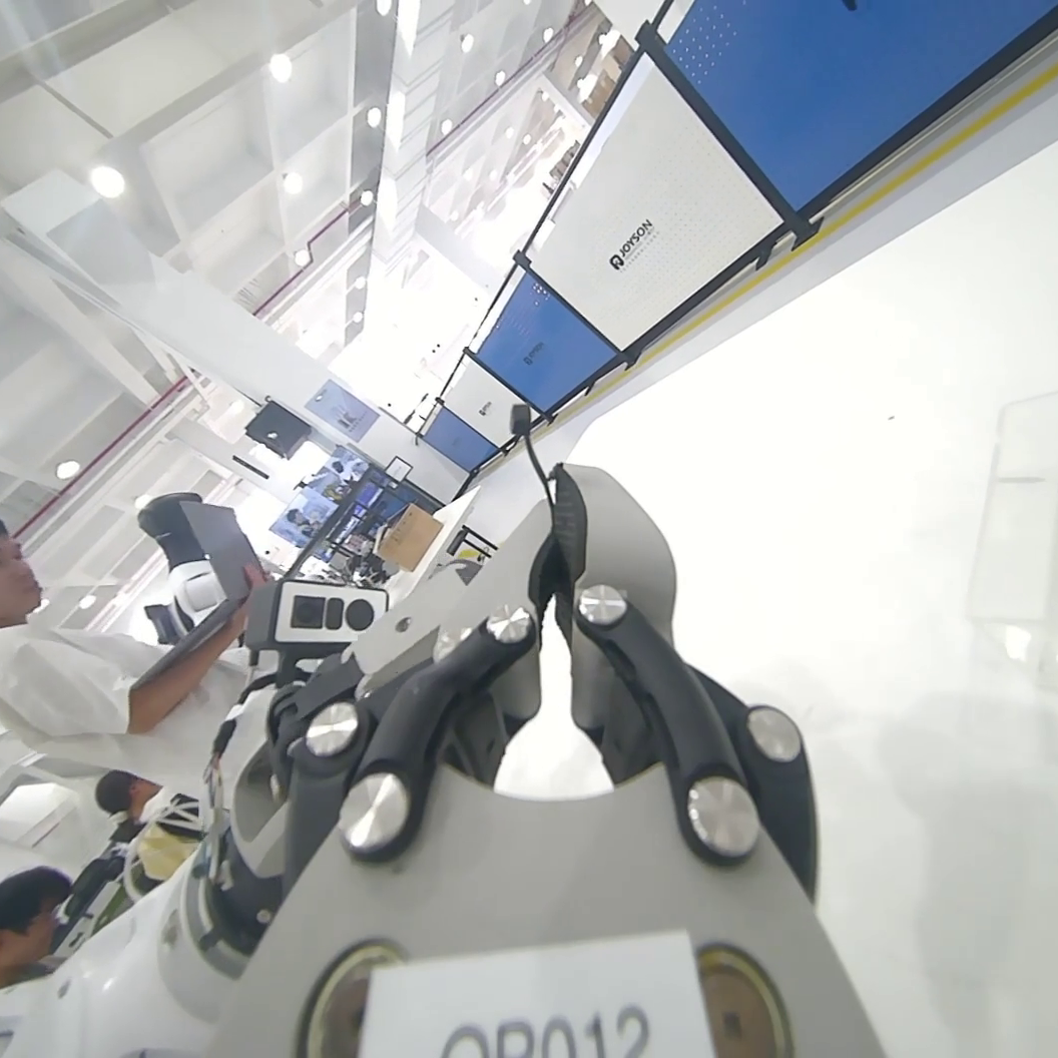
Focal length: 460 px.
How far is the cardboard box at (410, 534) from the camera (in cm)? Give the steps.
True size ≈ 22.2 cm
Edges: (393, 561), (425, 512)
Size in pixels = √((425 − 393)² + (561 − 512)²) = 59 px
Depth = focal length × true size / size in pixels = 460 × 22.2 / 59 = 173.1 cm
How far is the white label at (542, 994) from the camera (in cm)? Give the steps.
True size ≈ 3.4 cm
Edges: (368, 994), (700, 994)
Size in pixels = 700 − 368 = 332 px
Depth = focal length × true size / size in pixels = 460 × 3.4 / 332 = 4.7 cm
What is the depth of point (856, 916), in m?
0.147
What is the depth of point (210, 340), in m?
3.878
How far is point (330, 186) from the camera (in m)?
4.696
